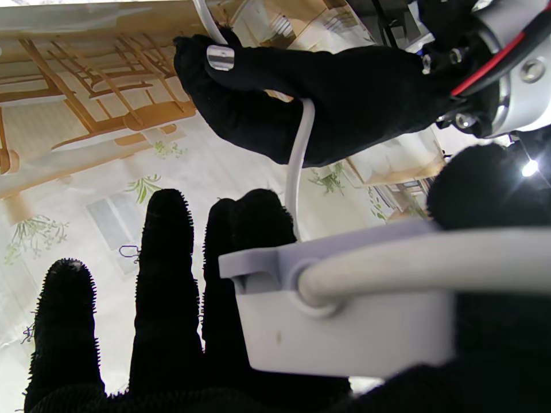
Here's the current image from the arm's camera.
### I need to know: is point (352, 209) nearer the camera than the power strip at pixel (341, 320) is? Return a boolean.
false

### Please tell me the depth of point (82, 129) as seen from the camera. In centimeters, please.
About 58.0 cm.

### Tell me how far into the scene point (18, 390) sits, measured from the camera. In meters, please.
I'd estimate 0.390 m.

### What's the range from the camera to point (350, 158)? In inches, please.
Roughly 41.3 in.

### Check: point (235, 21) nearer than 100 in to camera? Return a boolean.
true

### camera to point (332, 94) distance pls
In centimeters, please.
Its depth is about 18.5 cm.

